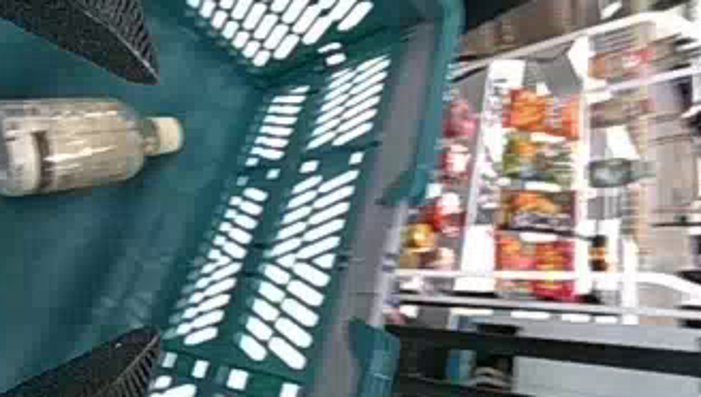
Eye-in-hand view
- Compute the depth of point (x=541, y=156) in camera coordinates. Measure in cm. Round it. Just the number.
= 135
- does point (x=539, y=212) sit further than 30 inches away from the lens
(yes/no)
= Yes
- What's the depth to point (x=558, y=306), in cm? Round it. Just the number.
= 120
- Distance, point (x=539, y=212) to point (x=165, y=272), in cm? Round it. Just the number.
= 112
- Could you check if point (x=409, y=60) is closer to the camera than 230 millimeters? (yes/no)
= No
